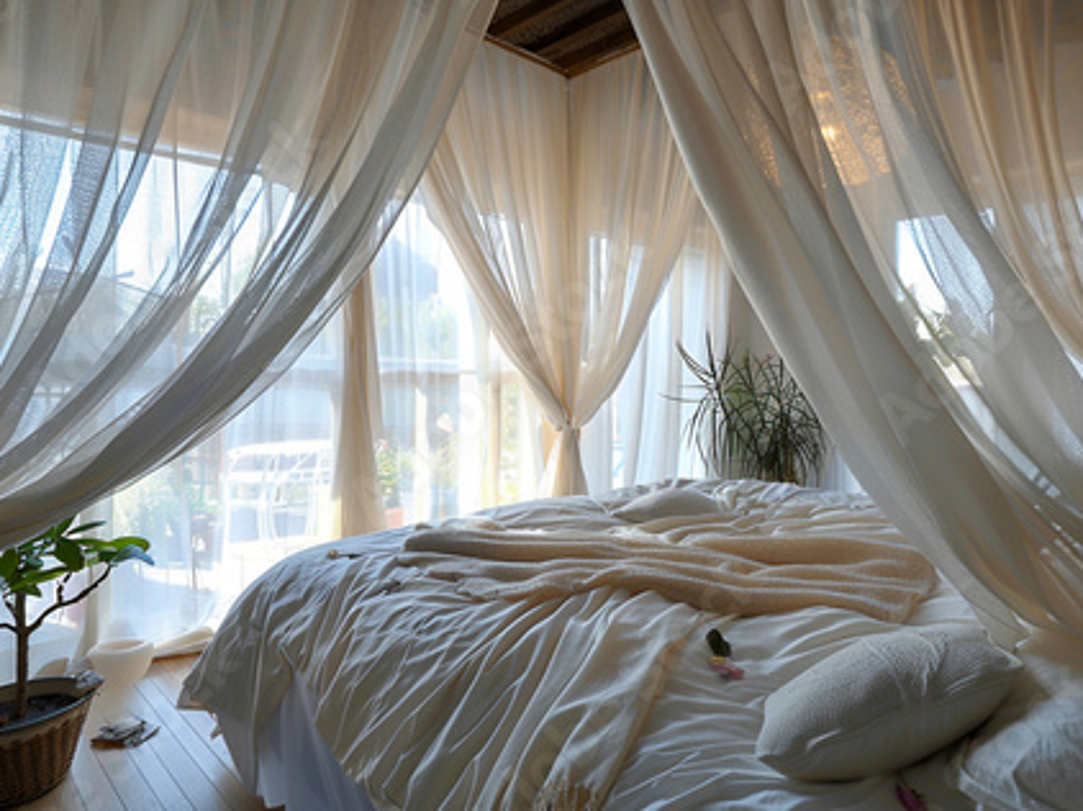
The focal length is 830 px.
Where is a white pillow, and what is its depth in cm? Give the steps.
Position in the image: (884, 704)
Edge pixels: (758, 748), (1014, 658)
Size in pixels = √((1014 - 758)² + (748 - 658)²) = 271 px
Real size ≈ 45.0 cm
Distance from the camera = focal length × real size / size in pixels = 830 × 45.0 / 271 = 137.8 cm
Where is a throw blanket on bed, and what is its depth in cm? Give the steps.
Position in the image: (681, 571)
Edge pixels: (399, 560), (932, 581)
Size in pixels = √((932 - 399)² + (581 - 560)²) = 533 px
Real size ≈ 135.1 cm
Distance from the camera = focal length × real size / size in pixels = 830 × 135.1 / 533 = 210.4 cm
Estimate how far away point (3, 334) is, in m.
1.635
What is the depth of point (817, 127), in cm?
154.0
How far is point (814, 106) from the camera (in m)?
1.554
